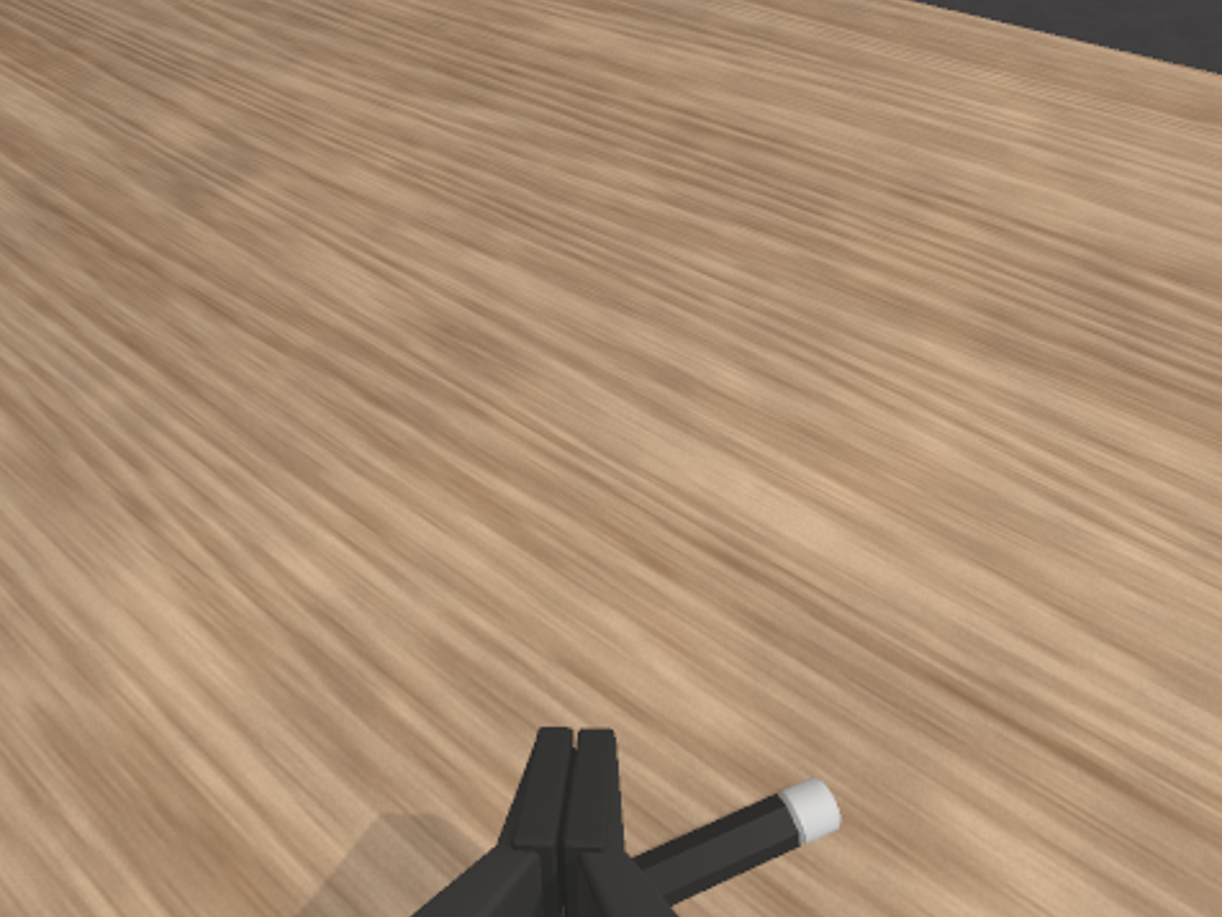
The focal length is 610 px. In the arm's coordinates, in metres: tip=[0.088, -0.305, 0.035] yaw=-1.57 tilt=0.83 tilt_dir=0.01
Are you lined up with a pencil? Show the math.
Pencil: pixel (714, 856)
Going straight down, the gripper lands at: (592, 780)
Gap right in the picture: about 0.023 m
Gap up in the picture: about -0.012 m
Picture right, in the arm's axes = (cos(yaw), sin(yaw)) = (cos(-1.57), sin(-1.57)) = (0.001, -1.000)
Picture up, in the arm's axes = (-sin(yaw), cos(yaw)) = (1.000, 0.001)
Move = gap right * picture right + gap up * picture up = 0.023 * (0.001, -1.000) + (-0.012) * (1.000, 0.001) = (-0.012, -0.023) m
New position = tip + move = (0.088, -0.305) + (-0.012, -0.023) = (0.076, -0.328) m
Length of the move = sqrt((-0.012)^2 + (-0.023)^2) = 0.026 m
Lined up (within 0.02 m)? 0.026 >= 0.02, so no
